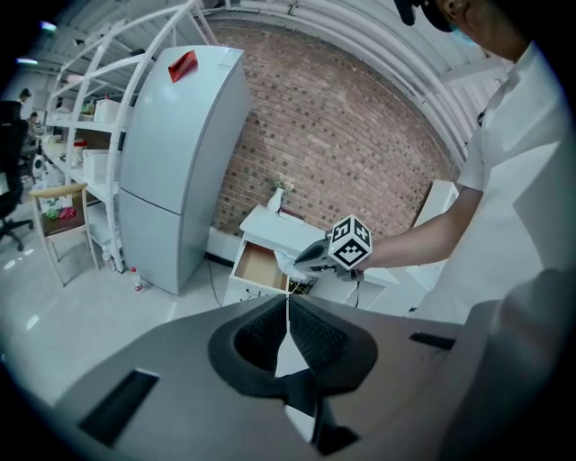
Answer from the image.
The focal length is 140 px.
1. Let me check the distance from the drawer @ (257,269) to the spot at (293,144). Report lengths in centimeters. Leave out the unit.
116.4
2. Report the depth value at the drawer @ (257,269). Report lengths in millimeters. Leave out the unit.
879
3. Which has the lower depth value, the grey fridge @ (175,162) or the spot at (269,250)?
grey fridge @ (175,162)
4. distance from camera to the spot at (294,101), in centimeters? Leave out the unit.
104.3
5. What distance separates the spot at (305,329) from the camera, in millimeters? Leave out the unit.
87
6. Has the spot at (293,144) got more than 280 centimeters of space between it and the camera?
No
